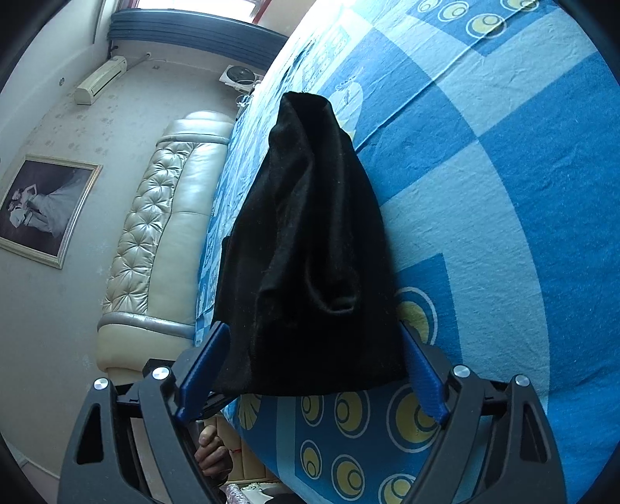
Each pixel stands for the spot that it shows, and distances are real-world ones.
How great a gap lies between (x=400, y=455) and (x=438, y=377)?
56 mm

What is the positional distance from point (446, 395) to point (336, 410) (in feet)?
0.293

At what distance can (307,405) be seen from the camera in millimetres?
156

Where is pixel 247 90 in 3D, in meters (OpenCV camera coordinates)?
(-0.658, -1.721, 1.892)

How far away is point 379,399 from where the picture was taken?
0.104 meters

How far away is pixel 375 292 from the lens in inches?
4.15

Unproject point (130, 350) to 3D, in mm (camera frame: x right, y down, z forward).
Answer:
(-815, 402, 773)

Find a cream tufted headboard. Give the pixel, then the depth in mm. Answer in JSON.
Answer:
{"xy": [155, 233], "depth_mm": 1053}

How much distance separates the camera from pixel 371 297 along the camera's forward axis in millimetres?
104

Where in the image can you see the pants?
(306, 248)

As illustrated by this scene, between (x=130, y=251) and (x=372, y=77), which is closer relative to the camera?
(x=372, y=77)

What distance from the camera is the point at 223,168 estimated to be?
1311 millimetres

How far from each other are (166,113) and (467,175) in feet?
7.959

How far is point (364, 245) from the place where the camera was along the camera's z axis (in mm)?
114

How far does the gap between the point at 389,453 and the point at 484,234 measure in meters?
0.113

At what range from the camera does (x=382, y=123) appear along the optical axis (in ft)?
0.463

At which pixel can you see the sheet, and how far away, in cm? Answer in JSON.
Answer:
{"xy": [504, 194], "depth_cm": 6.9}

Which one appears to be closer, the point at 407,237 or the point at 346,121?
the point at 407,237

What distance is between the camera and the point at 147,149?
1388 millimetres

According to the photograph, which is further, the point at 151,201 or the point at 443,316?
the point at 151,201
